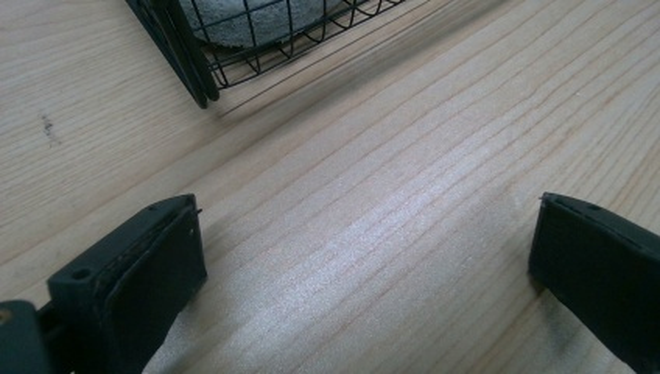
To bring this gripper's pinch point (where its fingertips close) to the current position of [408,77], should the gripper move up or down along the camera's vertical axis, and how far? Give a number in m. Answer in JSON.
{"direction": "up", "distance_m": 0.050}

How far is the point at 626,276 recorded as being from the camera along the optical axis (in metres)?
0.06

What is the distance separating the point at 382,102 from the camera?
0.410 feet

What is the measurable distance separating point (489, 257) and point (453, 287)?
0.57 inches

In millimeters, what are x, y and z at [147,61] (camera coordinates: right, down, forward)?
(-74, -51, 135)

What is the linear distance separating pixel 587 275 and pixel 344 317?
0.06m

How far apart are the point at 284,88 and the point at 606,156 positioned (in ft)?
0.38

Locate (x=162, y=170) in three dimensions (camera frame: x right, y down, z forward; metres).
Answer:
(-0.056, -0.006, 0.113)

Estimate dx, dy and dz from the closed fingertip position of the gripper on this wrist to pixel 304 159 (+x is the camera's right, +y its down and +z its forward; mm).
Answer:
(-18, -17, 1)

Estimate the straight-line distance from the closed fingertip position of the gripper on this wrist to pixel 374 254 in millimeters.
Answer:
19

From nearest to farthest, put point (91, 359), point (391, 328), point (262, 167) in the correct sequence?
point (91, 359)
point (391, 328)
point (262, 167)

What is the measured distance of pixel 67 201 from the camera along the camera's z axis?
0.11m

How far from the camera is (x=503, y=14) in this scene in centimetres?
14.7

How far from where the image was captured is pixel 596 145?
116 mm

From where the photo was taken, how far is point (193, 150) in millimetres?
116

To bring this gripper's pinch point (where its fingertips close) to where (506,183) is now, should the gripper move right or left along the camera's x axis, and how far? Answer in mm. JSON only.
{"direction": "right", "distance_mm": 48}

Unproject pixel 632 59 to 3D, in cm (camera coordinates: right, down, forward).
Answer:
(12.1, -5.1, 13.4)

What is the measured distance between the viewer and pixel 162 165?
0.372ft

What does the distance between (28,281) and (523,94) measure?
0.17 metres

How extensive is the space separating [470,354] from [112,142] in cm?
13.1

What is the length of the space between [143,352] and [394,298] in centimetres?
6.1

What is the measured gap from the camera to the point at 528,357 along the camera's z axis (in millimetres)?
87

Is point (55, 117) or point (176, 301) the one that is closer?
point (176, 301)

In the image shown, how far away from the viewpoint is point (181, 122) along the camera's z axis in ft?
0.40

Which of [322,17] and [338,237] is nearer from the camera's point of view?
[338,237]

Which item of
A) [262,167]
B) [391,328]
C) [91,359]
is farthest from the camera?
[262,167]
